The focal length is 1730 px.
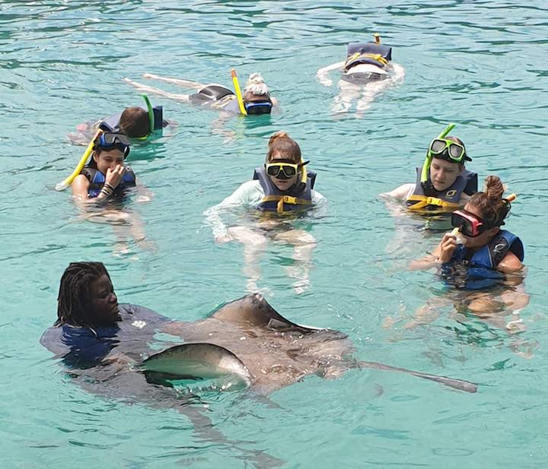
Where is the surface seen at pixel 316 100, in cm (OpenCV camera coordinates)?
(55, -176, 2267)

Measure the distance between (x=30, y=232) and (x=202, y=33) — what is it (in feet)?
51.9

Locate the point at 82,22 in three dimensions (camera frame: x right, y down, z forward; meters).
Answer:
(-3.57, -3.96, 32.22)

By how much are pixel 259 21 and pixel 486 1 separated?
5.01 m

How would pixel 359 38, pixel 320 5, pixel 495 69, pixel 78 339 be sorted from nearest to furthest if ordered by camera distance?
pixel 78 339, pixel 495 69, pixel 359 38, pixel 320 5

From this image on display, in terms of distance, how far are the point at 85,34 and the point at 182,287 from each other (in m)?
18.2

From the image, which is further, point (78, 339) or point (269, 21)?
point (269, 21)

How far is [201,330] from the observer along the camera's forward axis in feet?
33.9

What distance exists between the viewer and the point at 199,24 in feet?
104

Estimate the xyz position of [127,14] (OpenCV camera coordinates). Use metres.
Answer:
(-2.87, -4.32, 33.81)

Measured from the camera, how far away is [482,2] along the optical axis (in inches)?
1337

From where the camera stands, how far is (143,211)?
51.1 feet

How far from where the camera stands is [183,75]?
84.4 ft

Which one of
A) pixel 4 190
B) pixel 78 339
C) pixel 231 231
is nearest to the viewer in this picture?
pixel 78 339

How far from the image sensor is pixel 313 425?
360 inches

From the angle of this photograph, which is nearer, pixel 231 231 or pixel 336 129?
pixel 231 231

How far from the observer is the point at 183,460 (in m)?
8.72

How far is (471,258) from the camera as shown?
1187cm

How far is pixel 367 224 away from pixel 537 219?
1479 millimetres

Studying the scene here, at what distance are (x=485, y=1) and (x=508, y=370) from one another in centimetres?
2474

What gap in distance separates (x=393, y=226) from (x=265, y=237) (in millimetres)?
1235

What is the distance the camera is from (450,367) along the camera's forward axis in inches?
401

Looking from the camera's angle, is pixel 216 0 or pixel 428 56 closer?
pixel 428 56
